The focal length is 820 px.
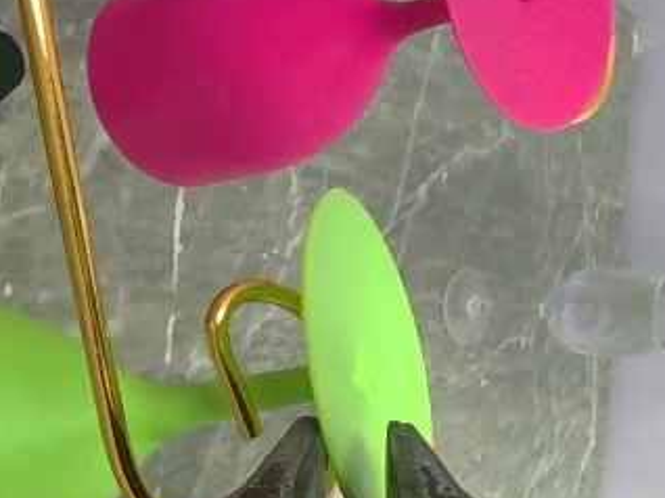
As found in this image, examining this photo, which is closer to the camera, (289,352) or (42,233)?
(42,233)

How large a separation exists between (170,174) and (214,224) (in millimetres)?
207

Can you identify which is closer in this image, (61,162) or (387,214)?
(61,162)

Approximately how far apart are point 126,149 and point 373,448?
19.2 centimetres

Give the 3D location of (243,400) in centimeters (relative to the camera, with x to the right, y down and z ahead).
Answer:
(-1.8, 3.0, 16.2)

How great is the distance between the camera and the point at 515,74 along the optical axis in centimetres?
21.0

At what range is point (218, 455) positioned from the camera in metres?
0.513

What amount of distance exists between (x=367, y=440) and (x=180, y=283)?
1.190ft

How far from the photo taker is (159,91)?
279mm

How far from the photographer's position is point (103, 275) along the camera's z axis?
0.460m

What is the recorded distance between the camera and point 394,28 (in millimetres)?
251

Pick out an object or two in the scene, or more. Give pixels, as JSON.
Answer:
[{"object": "clear glass", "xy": [605, 306]}]

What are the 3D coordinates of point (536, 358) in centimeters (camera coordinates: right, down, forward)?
(20.1, 10.8, 79.3)

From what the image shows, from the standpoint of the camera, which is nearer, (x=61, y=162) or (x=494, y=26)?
(x=61, y=162)

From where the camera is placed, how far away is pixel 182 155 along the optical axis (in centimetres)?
29.3

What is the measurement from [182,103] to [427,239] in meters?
0.416

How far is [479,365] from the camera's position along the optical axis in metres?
0.724

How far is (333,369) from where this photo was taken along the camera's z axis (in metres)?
0.140
